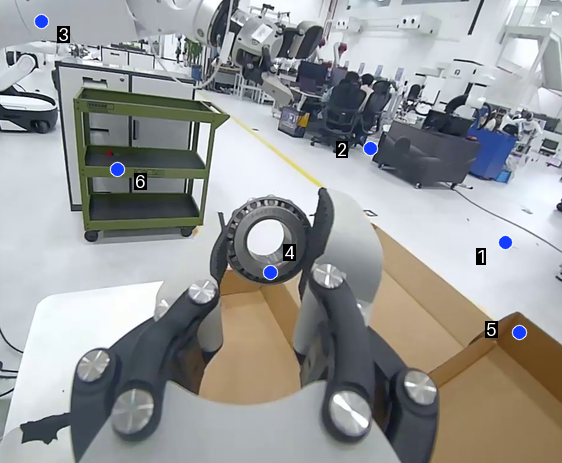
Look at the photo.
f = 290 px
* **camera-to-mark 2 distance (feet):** 13
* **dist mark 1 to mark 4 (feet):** 10
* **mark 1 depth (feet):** 8
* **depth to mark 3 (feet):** 1
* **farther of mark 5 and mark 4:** mark 5
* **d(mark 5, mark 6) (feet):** 5
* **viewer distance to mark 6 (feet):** 4
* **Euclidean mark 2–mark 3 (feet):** 13
